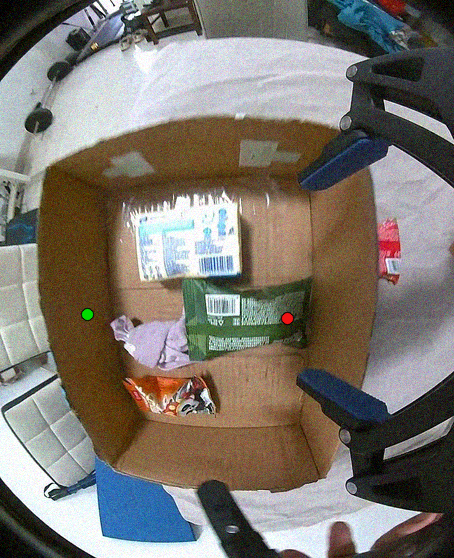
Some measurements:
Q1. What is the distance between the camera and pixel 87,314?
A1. 16.2 cm

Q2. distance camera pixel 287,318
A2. 18.1 cm

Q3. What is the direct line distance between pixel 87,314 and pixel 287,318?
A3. 18.3 cm

